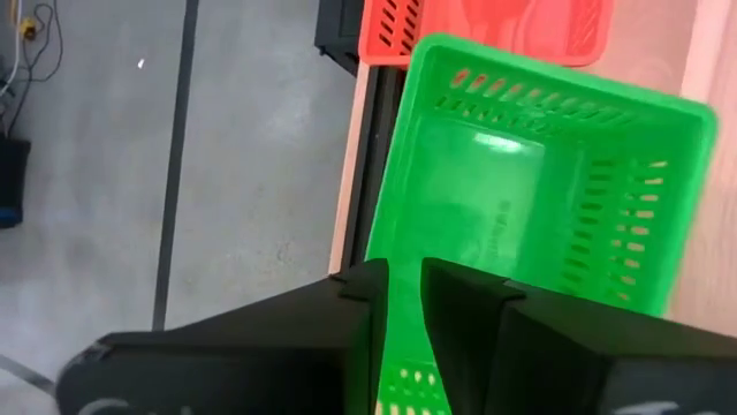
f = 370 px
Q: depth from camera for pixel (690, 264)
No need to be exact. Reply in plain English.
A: 18 cm from the camera.
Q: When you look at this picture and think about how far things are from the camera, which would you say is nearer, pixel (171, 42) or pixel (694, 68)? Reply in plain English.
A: Pixel (694, 68) is the nearer one.
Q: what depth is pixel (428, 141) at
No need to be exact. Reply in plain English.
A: I'd say 19 cm.
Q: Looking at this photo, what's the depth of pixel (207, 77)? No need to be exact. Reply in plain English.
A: Somewhere near 140 cm.
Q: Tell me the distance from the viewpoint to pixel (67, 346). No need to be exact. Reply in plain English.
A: Depth: 175 cm.
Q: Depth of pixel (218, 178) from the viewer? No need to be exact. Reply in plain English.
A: Somewhere near 137 cm.
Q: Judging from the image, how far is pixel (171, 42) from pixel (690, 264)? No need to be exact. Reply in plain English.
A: 176 cm or so.
